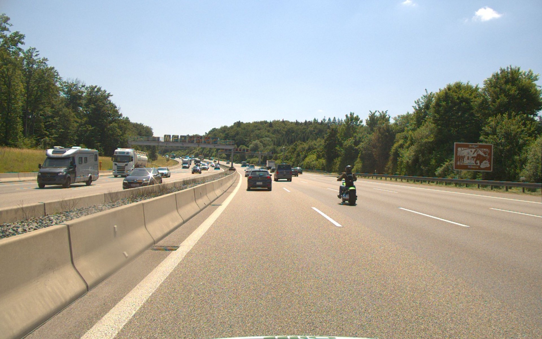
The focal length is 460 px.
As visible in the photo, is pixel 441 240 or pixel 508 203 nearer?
pixel 441 240

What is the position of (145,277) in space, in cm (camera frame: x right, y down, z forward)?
(-181, 146, 633)

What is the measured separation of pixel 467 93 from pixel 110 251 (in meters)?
56.9

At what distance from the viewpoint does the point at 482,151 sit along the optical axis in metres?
41.4

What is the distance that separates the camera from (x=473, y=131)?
5624 cm

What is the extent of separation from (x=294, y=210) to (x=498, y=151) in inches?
1323

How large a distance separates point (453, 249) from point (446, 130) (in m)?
51.2

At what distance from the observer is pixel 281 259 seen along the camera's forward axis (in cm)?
780

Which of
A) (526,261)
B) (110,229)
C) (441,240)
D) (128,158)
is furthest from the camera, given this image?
(128,158)

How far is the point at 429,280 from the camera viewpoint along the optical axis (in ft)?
20.7

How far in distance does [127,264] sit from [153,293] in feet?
5.91

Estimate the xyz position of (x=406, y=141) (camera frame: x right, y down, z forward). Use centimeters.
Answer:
(2130, -399, 7424)

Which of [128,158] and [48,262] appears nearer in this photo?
[48,262]

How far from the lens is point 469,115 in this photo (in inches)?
2242

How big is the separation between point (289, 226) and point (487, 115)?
4853 centimetres

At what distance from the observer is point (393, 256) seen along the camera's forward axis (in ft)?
26.2

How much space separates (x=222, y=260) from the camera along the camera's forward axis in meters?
7.51

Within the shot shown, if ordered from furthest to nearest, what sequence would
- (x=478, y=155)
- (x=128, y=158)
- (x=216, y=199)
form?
1. (x=128, y=158)
2. (x=478, y=155)
3. (x=216, y=199)

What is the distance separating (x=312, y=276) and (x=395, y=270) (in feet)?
4.52

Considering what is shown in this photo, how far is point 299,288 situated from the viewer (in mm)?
5807

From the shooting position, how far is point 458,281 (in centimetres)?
623

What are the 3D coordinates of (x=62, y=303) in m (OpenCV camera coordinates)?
(-2.28, 1.39, 4.88)

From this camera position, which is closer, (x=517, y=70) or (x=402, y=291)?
(x=402, y=291)
